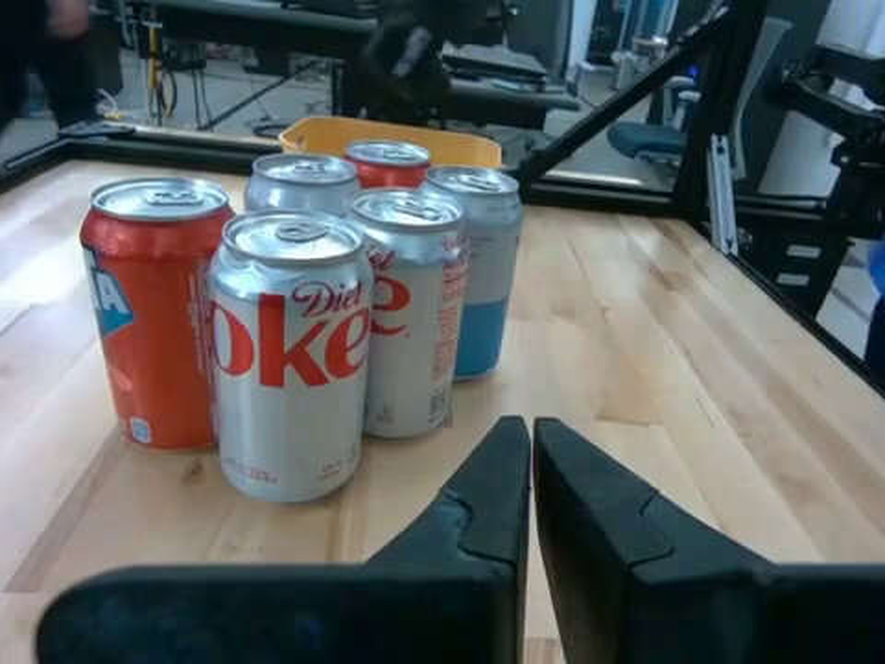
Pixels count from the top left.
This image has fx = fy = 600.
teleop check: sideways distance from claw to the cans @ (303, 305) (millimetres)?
Maybe 74 millimetres to the left.
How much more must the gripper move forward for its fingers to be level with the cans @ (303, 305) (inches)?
4.4 inches along the approach axis.
